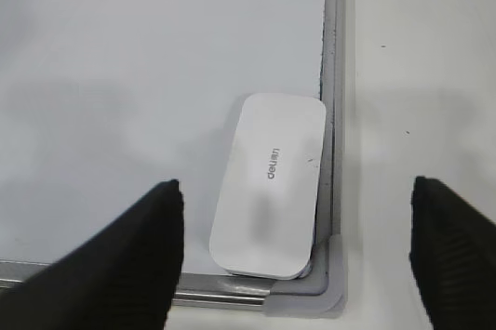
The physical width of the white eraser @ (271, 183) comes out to 6 cm.
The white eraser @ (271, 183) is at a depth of 31 cm.
